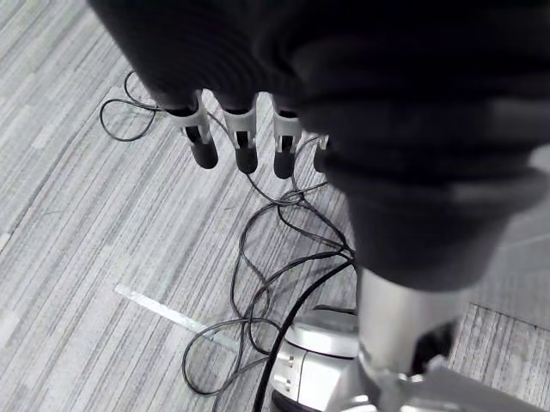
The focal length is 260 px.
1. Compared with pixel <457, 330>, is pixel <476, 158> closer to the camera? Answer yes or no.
Yes.
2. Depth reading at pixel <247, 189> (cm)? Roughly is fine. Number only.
62
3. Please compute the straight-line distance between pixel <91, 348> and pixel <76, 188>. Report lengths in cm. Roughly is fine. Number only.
38
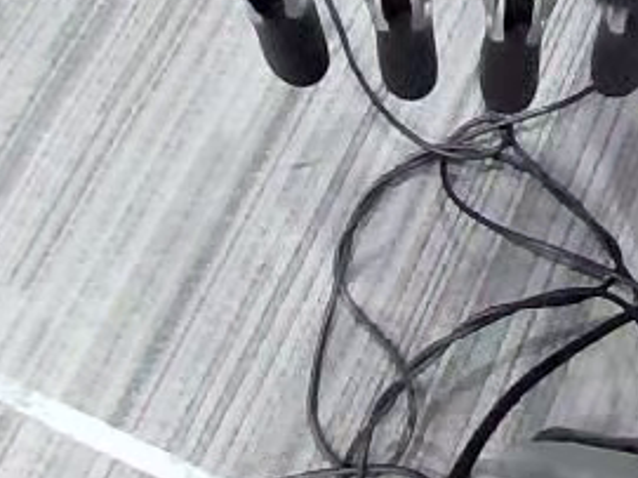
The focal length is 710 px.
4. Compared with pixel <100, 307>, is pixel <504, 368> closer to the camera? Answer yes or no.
Yes.
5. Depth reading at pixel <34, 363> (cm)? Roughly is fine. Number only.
64
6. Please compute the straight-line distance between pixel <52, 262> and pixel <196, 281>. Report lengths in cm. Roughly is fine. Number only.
12
